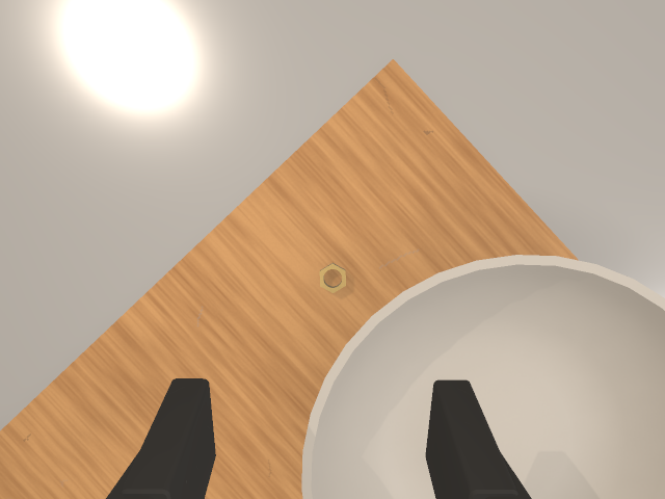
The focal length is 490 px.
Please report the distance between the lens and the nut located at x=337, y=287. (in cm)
18.2 cm
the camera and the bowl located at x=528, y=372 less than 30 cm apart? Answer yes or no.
yes
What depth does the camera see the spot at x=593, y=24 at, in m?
0.182 m
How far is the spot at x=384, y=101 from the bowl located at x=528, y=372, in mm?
114 mm
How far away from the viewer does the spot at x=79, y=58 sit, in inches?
7.4 in
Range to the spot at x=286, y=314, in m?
0.189 m
